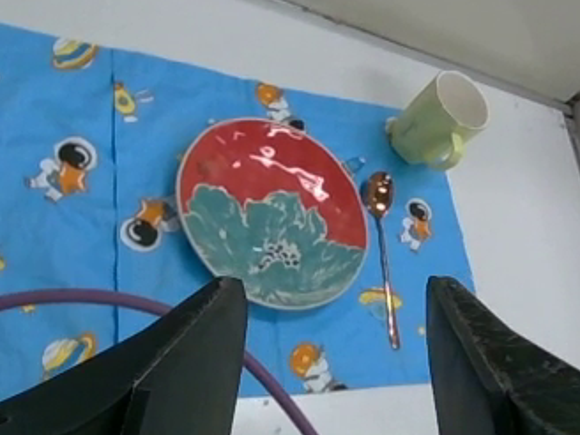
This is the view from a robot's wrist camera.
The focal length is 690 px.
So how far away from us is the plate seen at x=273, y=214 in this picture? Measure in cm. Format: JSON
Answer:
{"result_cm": 72.0}
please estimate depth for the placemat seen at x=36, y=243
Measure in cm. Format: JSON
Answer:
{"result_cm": 58.3}
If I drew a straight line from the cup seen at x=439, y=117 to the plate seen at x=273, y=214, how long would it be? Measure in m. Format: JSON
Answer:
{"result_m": 0.226}
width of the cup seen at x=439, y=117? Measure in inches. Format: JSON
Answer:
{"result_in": 4.8}
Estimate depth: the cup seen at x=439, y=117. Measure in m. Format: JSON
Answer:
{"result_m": 0.797}
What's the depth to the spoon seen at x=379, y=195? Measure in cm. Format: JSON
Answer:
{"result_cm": 81.7}
